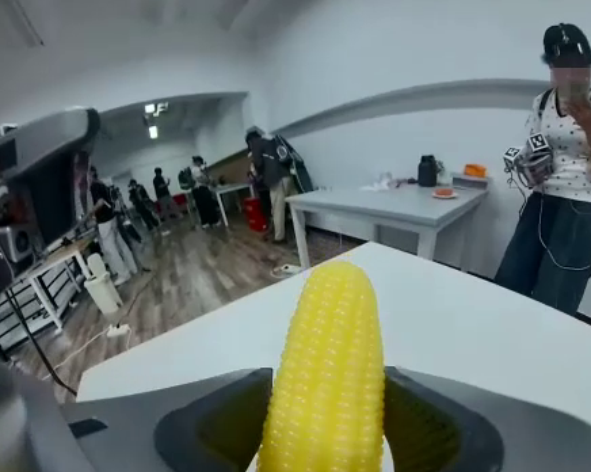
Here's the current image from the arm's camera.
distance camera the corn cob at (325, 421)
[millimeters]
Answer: About 61 millimetres.
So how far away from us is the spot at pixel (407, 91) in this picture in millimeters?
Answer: About 1288 millimetres.
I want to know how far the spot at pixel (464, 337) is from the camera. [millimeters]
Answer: About 173 millimetres.
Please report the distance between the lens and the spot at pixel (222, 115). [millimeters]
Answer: About 4282 millimetres.
